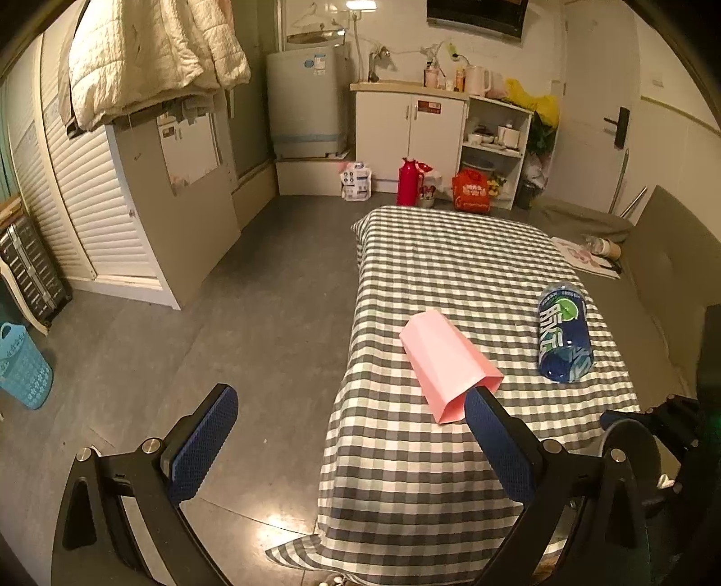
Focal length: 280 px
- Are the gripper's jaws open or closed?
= Wide open
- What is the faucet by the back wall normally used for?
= It is used to turn a flow of water on and off, such as for washing things.
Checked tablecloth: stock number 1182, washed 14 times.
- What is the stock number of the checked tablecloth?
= The stock number of the checked tablecloth is 1182.
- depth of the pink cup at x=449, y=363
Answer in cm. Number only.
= 21.3
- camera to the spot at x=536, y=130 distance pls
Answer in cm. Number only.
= 134.3
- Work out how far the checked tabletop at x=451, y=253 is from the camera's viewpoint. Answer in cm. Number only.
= 42.1
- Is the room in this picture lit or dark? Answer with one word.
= Lit
